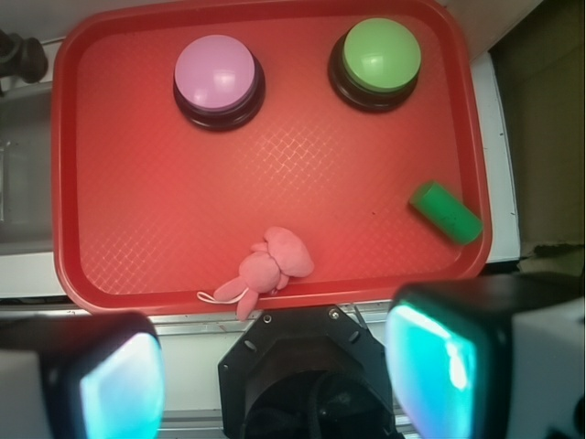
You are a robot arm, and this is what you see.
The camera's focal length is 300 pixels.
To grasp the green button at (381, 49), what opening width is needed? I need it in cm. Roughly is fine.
Roughly 7 cm
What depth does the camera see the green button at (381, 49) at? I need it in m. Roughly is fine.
Roughly 0.26 m
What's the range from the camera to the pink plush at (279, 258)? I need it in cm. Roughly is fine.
Roughly 25 cm
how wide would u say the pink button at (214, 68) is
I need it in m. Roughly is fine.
Roughly 0.07 m
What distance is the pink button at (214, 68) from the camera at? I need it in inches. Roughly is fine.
Roughly 10 in
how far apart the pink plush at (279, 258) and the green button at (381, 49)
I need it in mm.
Roughly 204 mm
